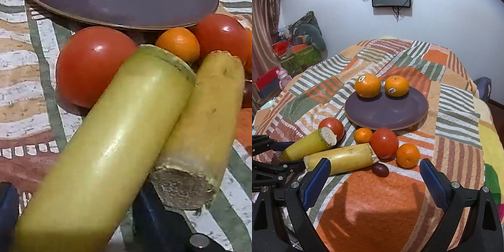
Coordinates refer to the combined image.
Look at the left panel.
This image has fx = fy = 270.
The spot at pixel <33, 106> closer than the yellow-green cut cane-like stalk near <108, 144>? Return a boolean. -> False
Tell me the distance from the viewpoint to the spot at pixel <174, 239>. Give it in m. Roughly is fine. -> It's about 0.08 m away.
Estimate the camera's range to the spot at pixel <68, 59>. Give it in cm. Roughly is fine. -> Maybe 14 cm.
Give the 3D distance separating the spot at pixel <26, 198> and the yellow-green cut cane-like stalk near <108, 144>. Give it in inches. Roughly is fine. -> It's about 2 in.
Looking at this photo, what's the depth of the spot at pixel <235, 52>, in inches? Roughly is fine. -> The camera is 7 in from the spot at pixel <235, 52>.
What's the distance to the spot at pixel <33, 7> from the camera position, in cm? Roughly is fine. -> Approximately 20 cm.
